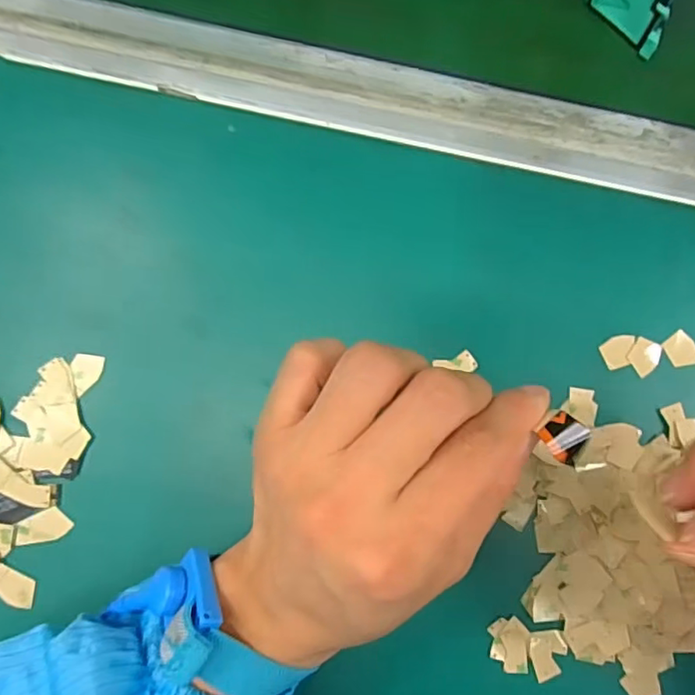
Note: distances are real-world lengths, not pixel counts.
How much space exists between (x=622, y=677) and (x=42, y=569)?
271mm

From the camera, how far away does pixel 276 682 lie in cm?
19.9

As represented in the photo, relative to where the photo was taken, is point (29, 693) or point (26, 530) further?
point (26, 530)

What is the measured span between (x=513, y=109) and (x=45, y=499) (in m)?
0.286

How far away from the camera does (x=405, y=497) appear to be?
0.513ft

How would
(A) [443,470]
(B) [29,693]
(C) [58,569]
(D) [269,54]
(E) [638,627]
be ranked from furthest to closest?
(D) [269,54], (C) [58,569], (E) [638,627], (B) [29,693], (A) [443,470]

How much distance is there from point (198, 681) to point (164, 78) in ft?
0.879

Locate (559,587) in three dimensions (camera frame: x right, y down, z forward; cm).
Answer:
(10.1, 11.3, 25.0)

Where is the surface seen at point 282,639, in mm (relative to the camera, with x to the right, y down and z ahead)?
(-20, 99, 191)

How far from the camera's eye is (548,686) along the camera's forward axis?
0.245 m

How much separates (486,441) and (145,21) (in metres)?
0.274

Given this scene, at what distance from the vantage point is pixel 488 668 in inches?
9.79

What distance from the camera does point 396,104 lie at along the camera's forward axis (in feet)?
0.970

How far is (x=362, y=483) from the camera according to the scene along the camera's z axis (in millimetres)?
157

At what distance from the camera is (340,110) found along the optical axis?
0.979 feet

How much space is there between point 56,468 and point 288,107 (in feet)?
0.655

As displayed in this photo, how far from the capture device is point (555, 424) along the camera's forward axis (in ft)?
0.586

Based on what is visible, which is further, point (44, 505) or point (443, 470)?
point (44, 505)

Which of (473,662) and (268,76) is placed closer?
(473,662)

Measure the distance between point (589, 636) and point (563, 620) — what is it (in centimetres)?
1.4

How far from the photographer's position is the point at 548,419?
0.587 feet

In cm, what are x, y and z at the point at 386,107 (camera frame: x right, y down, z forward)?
(2.3, -11.3, 29.6)

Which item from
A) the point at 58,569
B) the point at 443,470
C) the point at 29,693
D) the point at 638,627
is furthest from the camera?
the point at 58,569
